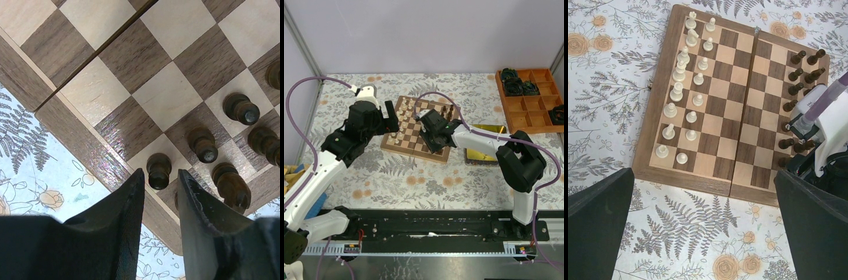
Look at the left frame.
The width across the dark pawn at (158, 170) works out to 15 millimeters.
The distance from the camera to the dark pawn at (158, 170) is 146 millimeters.
